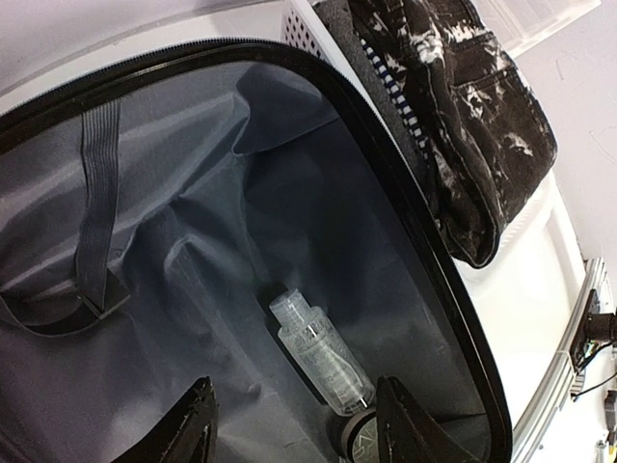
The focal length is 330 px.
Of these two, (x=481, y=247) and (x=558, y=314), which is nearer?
(x=481, y=247)

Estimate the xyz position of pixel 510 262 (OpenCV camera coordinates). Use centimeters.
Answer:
(19.2, 3.4, 25.5)

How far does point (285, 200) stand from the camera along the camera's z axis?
0.256 m

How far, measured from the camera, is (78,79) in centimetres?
13.0

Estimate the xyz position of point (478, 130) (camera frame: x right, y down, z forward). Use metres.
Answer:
(0.157, -0.083, 0.250)

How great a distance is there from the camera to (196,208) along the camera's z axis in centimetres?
23.1

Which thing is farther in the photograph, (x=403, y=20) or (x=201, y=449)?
(x=403, y=20)

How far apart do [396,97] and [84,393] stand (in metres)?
0.304

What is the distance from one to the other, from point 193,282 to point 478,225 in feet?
0.660

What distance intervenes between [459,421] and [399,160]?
0.231m

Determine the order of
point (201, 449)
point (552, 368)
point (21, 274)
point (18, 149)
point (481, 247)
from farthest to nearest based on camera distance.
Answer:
point (552, 368), point (481, 247), point (21, 274), point (18, 149), point (201, 449)

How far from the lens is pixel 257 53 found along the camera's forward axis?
0.580 ft

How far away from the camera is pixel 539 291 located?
1.452 ft

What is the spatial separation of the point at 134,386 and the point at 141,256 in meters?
0.091

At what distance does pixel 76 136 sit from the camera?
0.495ft

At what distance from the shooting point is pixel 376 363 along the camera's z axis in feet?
0.834

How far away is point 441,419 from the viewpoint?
0.244 m
